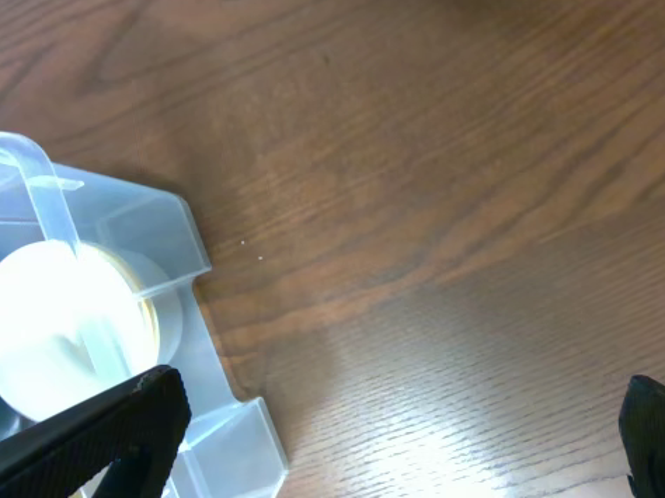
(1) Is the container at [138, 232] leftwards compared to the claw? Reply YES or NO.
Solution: YES
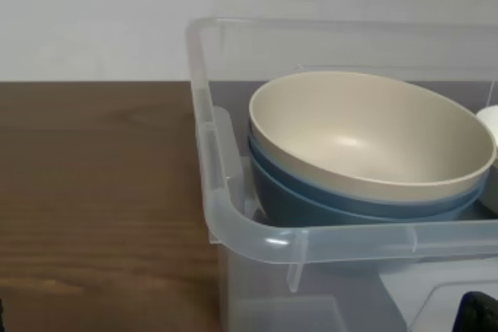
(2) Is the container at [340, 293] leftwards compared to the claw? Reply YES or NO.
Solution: NO
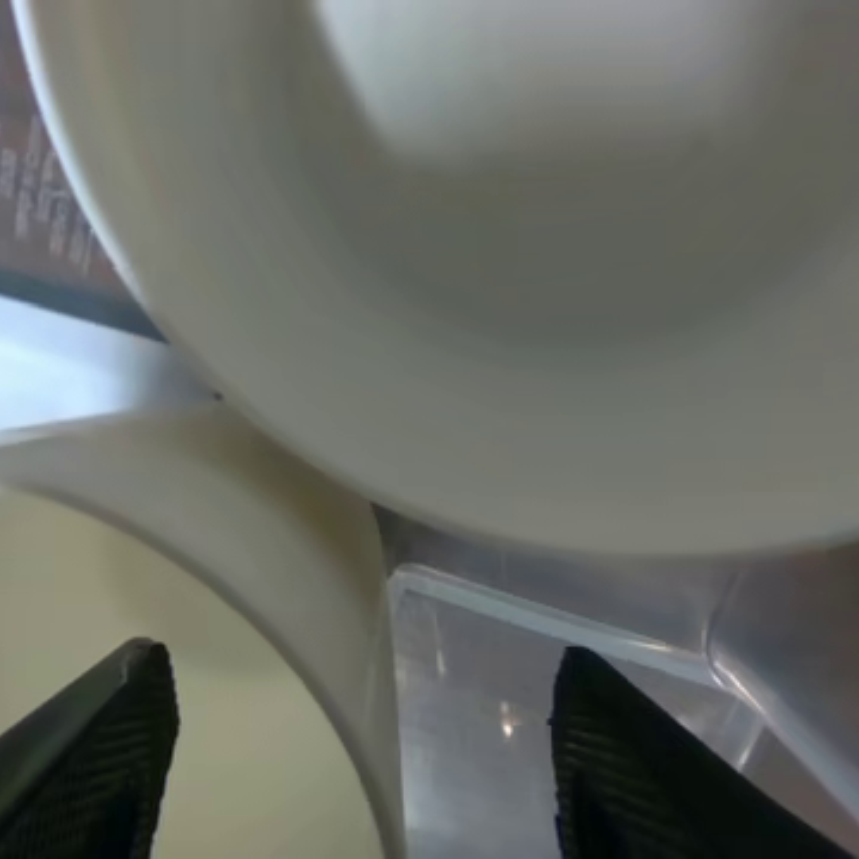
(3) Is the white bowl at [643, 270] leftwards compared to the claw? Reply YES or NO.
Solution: NO
